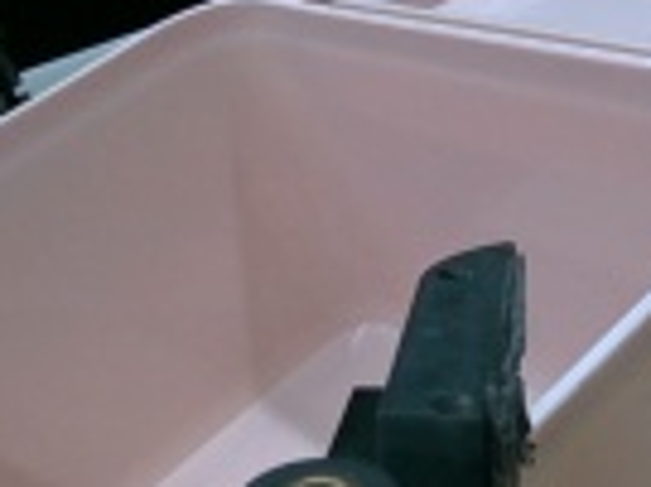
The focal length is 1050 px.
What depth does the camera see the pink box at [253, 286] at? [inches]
13.8
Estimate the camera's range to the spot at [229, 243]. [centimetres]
34.2
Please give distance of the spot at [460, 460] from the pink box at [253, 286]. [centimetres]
28.0
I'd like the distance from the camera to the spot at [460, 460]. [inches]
2.9
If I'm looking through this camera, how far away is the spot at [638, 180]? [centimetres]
21.2
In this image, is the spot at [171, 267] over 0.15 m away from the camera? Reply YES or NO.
YES
